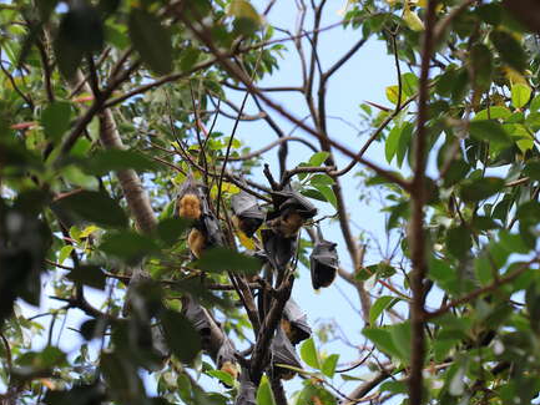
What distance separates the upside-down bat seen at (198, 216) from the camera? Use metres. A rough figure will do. around 3.7m
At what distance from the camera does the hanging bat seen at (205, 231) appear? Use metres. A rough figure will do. around 3.7m
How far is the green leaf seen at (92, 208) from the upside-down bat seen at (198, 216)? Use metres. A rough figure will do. around 1.5m
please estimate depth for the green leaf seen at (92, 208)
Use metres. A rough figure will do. around 2.2m
